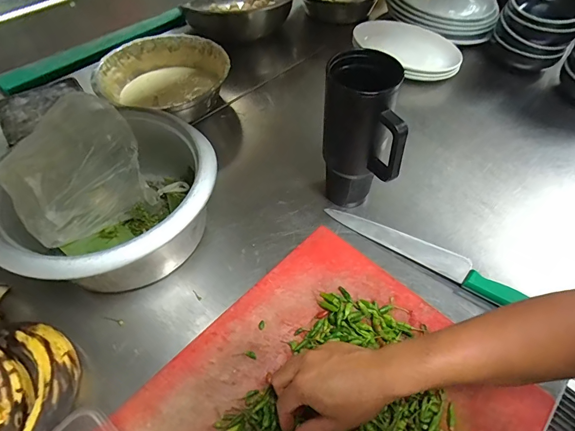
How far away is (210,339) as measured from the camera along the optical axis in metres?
0.493

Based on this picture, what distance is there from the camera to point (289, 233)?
612mm

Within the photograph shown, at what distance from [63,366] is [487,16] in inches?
43.83

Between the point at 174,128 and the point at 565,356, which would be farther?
the point at 174,128

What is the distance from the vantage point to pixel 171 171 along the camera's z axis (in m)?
0.695

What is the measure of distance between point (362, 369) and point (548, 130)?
0.699 metres

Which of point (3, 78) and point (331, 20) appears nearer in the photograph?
point (3, 78)

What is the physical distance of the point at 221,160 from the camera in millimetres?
921

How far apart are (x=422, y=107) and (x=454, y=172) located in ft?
0.638

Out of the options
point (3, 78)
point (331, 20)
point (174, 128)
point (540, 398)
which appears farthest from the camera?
point (331, 20)

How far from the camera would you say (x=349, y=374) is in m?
0.364

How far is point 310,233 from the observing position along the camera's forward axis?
1.994 ft

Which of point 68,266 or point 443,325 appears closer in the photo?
point 68,266

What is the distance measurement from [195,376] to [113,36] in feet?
2.908

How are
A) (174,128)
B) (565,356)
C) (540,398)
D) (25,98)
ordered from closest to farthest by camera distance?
(565,356) < (540,398) < (174,128) < (25,98)

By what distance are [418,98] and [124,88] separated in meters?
0.630

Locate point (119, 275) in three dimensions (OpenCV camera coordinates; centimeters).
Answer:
(-22.0, 7.9, 51.3)

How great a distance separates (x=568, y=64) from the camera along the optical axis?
788 mm

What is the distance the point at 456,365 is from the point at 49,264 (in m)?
0.443

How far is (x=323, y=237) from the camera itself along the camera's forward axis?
582 millimetres

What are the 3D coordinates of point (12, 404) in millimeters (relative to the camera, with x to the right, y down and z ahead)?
(-302, 210, 440)

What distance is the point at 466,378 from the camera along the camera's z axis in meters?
0.347

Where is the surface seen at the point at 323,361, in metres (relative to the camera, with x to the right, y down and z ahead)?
(0.037, 0.148, 0.377)
